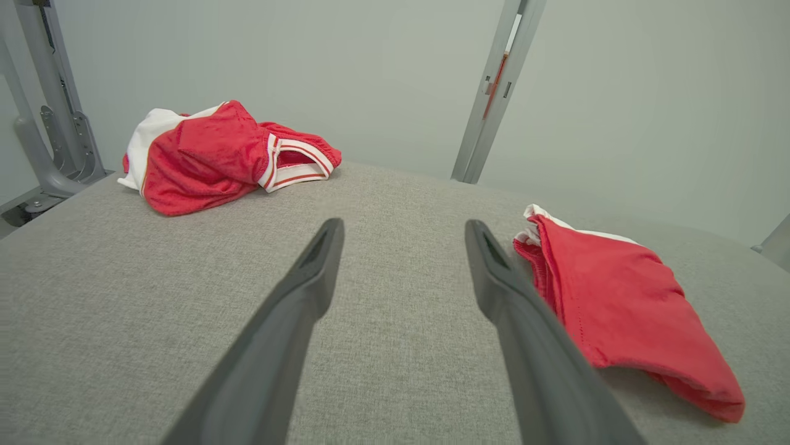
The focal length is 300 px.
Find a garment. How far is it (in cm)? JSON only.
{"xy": [210, 155], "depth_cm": 28.9}
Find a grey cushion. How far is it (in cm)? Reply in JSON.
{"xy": [136, 286], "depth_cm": 21.5}
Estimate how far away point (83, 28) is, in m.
0.632
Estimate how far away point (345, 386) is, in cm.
18.6
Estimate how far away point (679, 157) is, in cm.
75.1
